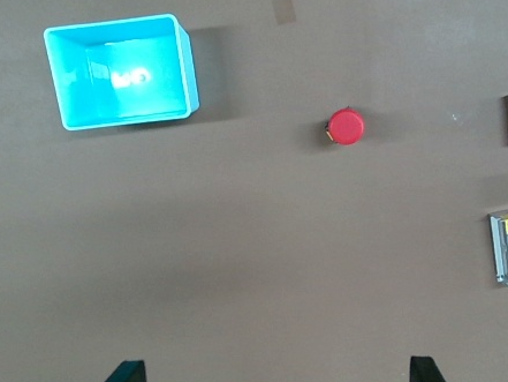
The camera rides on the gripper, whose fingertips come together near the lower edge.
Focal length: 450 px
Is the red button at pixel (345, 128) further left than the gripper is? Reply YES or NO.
NO

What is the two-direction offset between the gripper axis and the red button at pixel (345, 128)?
right 4.9 centimetres, up 11.1 centimetres

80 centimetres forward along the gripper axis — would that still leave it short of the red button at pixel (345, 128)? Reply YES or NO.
NO

